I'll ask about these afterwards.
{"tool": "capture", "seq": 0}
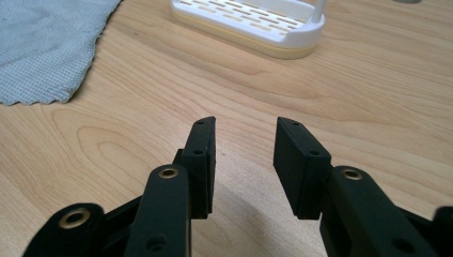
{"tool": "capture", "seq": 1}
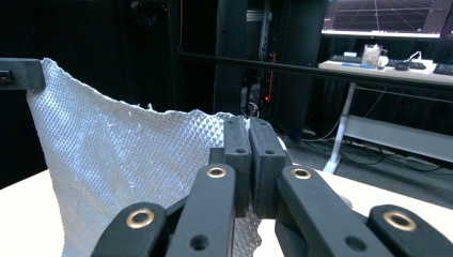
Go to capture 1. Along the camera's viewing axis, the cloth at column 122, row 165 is 17.2 cm out.
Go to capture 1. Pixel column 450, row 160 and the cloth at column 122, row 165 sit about 172.5 cm from each other.
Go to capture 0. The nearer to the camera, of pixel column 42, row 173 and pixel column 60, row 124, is pixel column 42, row 173.
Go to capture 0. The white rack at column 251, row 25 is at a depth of 22.1 cm.
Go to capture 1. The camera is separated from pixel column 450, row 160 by 127.7 cm.
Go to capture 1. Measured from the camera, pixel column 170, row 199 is 15.9 cm away.
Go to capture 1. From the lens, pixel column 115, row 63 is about 124.7 cm away.
